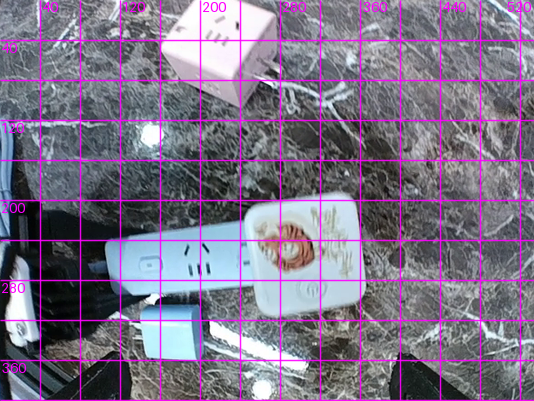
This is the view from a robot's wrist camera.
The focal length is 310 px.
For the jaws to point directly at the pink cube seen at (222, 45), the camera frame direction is up.
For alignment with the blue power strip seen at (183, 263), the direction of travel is left.
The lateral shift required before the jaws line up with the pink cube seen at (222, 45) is 0.025 m to the left.
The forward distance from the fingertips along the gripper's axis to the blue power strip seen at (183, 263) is 0.112 m.
